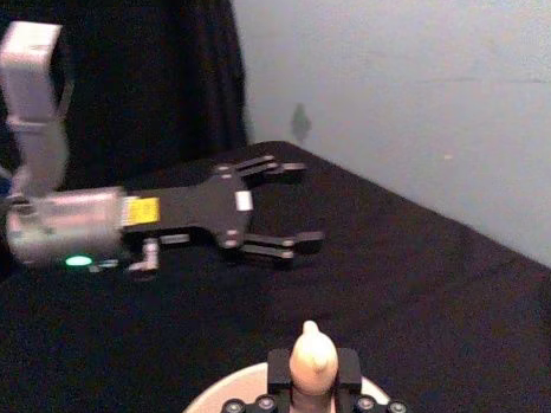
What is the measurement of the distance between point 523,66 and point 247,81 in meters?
0.61

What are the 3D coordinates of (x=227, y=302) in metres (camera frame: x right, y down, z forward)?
(-0.048, 0.096, 0.465)

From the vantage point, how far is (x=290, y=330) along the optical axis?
16.48 inches

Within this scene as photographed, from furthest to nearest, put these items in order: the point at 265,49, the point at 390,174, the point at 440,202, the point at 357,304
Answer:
the point at 265,49 > the point at 390,174 > the point at 440,202 > the point at 357,304

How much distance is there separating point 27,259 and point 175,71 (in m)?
0.67

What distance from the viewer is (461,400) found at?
32.9 cm

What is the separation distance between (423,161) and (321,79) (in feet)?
0.75

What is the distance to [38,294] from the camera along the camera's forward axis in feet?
1.67

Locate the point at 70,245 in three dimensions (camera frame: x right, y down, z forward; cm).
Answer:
(-14.7, 2.8, 33.7)

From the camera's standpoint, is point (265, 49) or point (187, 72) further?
point (187, 72)

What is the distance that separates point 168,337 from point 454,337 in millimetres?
252

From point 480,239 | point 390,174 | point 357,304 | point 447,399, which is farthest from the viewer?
point 390,174

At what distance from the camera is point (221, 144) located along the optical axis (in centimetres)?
98.7

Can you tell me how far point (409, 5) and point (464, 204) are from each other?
234mm

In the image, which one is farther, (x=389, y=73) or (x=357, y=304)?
(x=389, y=73)

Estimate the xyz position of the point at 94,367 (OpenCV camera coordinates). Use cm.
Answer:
(-15.6, 13.8, 40.0)

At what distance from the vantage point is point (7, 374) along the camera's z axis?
15.80 inches

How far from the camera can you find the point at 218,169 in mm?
389

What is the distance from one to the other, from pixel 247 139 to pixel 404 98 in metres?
0.51

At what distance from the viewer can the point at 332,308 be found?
43.9 centimetres

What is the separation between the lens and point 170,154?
0.99 metres

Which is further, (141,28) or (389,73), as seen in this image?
(141,28)

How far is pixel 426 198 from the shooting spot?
591 millimetres
